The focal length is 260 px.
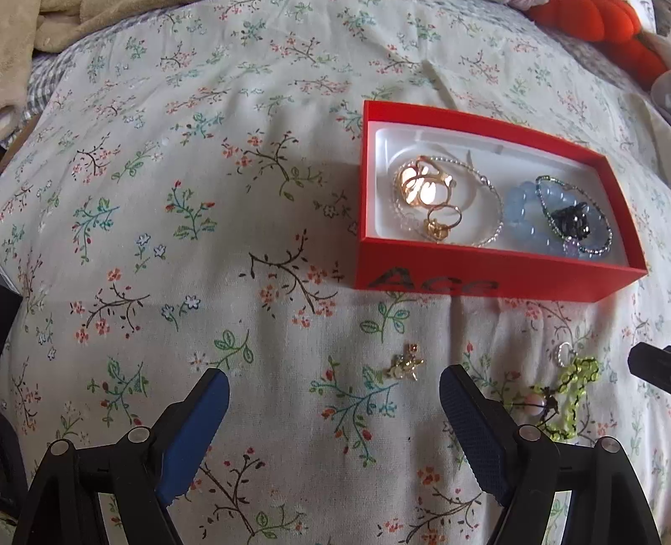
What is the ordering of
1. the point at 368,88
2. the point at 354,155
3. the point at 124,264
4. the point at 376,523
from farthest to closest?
the point at 368,88, the point at 354,155, the point at 124,264, the point at 376,523

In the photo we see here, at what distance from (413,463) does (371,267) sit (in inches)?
4.05

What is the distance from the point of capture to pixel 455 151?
6.50 inches

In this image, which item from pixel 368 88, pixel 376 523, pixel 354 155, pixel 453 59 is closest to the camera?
pixel 376 523

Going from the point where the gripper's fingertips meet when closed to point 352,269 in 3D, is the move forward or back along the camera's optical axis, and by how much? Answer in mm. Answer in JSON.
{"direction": "forward", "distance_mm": 44}

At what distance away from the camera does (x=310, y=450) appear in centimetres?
13.5

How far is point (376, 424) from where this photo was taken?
0.467 feet

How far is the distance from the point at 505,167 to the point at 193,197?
20.3cm

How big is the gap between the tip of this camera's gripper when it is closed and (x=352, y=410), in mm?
34

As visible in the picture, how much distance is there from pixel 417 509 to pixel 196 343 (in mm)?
146

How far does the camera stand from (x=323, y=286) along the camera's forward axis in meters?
0.168

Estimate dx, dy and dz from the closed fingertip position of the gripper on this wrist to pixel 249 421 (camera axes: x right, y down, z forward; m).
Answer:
(-0.044, 0.036, 0.009)

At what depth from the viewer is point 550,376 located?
0.479 feet

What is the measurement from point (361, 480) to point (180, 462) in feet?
0.320

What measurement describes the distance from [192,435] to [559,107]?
1.629 feet

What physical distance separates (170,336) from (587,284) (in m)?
0.240

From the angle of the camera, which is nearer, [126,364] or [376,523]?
[376,523]

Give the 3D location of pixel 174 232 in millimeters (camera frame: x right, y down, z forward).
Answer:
(-103, -31, 174)

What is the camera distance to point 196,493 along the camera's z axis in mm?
119

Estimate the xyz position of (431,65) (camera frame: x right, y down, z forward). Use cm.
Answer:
(10.9, -25.0, 27.7)

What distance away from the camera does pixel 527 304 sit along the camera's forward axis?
16.5cm

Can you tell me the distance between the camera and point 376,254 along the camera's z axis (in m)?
0.130

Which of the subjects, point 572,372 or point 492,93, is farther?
point 492,93

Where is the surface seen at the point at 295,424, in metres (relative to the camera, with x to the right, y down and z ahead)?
(-0.020, 0.071, 0.141)

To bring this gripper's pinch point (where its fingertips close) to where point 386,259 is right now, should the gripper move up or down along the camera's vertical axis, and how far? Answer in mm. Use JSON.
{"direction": "up", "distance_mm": 45}

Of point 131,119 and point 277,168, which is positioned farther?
point 131,119

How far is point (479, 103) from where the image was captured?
24.0 centimetres
